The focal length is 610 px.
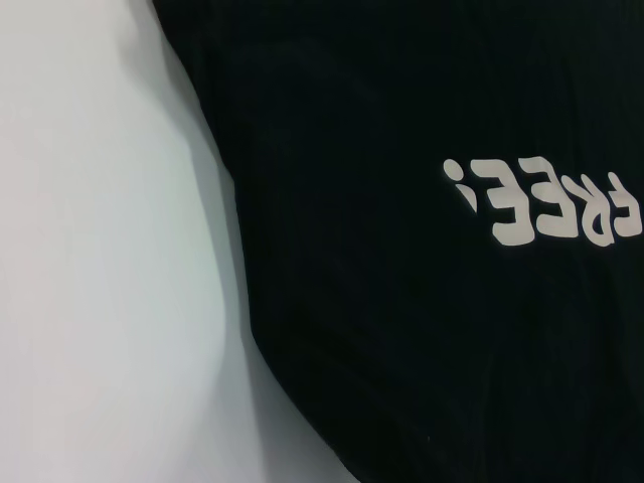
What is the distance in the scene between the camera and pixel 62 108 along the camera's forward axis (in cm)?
23.2

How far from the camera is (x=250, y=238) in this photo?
24.6 centimetres

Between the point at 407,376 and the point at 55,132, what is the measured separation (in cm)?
16.4

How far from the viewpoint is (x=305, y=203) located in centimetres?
25.8

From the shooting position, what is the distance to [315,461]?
0.228 metres

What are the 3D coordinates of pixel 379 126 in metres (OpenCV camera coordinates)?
(0.033, -0.061, 0.312)

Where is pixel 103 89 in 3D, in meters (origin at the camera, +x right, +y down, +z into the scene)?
(-0.084, -0.062, 0.244)

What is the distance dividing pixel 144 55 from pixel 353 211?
11.1 cm

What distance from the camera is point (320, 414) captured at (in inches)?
8.99

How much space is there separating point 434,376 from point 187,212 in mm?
123

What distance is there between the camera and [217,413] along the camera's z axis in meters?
0.216

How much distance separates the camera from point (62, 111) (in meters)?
0.232

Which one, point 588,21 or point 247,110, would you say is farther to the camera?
point 588,21

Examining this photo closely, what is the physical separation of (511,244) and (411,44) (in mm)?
129

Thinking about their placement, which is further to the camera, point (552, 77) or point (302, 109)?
point (552, 77)

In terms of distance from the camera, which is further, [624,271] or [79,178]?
[624,271]

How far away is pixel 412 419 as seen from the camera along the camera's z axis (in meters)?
0.240

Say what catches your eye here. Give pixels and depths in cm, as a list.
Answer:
- letters (543, 200): 36.0 cm
